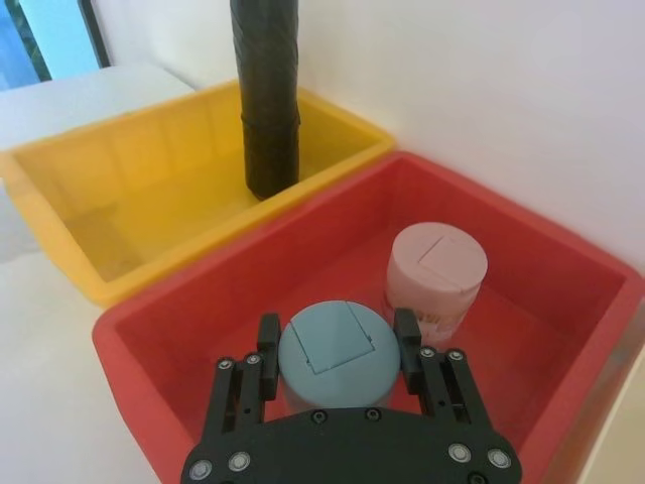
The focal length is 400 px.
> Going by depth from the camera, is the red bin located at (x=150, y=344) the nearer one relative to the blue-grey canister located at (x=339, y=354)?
No.
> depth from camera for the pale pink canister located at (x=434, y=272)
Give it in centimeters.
About 19.8 centimeters.
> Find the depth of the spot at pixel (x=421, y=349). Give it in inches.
About 6.1 inches.
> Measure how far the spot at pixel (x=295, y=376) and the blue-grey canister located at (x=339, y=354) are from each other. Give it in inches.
About 0.8 inches.
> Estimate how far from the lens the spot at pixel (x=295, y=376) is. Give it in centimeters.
About 15.3 centimeters.
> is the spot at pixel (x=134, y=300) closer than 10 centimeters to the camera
No.
